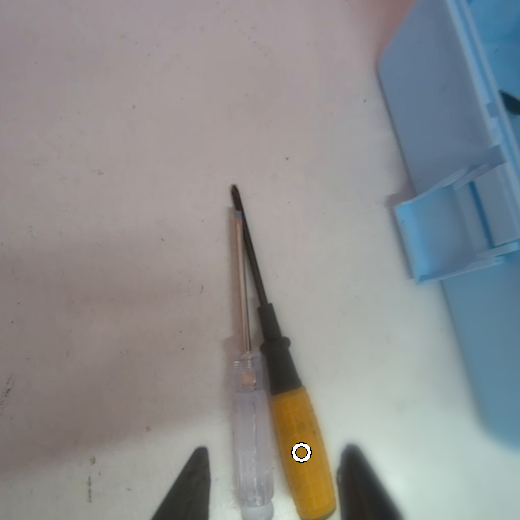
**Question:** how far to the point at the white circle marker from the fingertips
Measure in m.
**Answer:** About 0.072 meters

